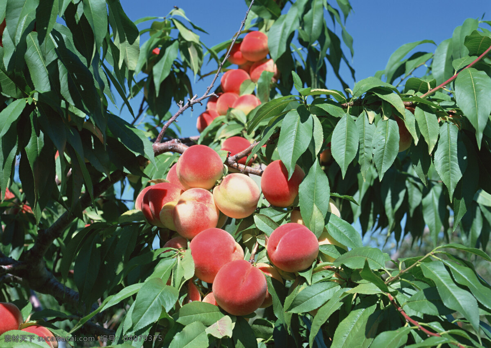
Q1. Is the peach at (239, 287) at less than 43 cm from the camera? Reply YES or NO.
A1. NO.

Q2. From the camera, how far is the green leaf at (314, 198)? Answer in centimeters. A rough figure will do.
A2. 79 cm.

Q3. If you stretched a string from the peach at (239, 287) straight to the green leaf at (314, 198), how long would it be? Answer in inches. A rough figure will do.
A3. 6 in.

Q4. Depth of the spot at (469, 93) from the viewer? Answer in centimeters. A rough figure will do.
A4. 76 cm.

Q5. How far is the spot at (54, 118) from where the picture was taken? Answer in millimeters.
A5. 769 mm.

